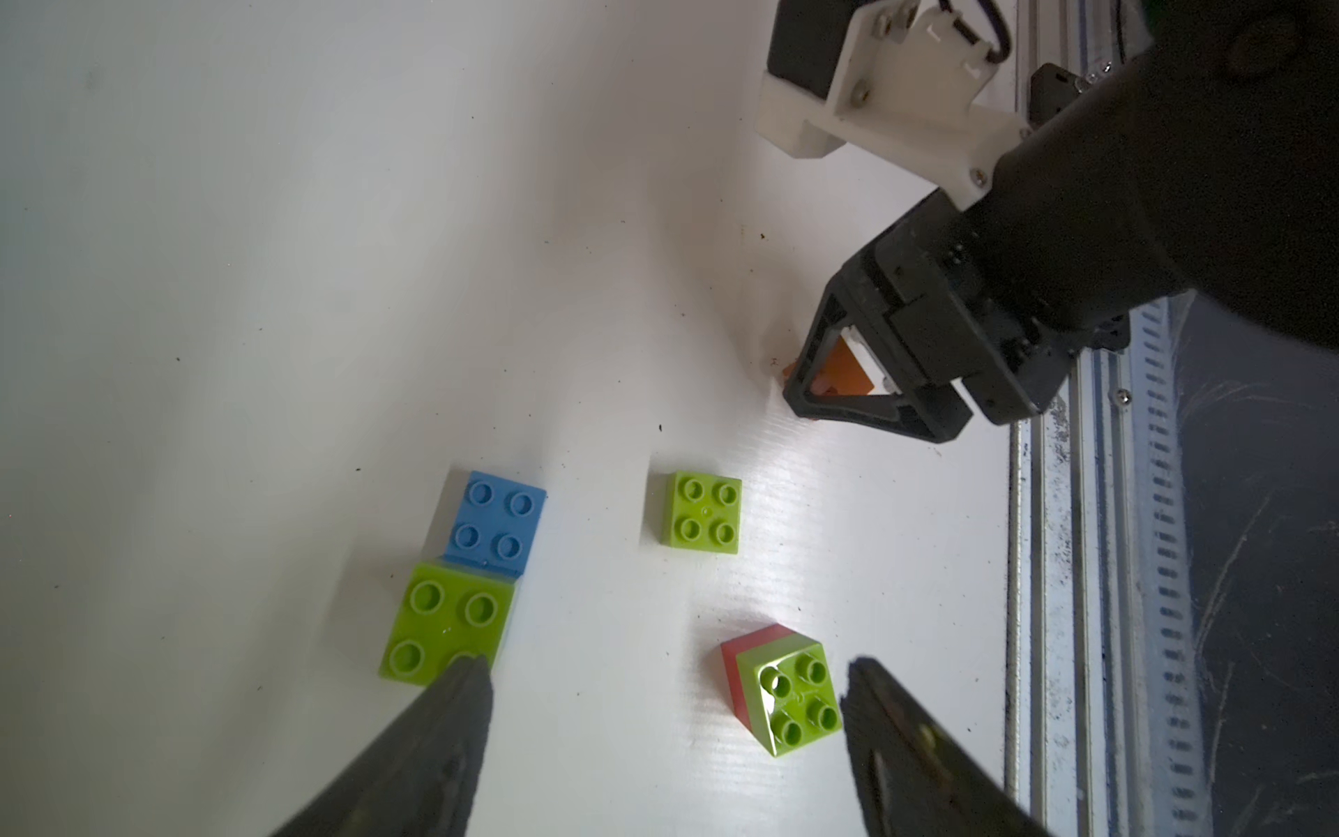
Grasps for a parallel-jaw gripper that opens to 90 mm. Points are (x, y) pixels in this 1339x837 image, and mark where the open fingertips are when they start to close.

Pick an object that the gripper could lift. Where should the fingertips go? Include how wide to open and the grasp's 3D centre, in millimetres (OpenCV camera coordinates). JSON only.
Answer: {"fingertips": [[697, 699], [833, 655]], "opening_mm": 67, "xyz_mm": [45, 109, 208]}

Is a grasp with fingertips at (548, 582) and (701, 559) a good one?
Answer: No

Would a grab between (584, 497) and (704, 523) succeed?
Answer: No

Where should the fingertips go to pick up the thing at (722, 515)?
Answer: [[641, 507], [750, 517]]

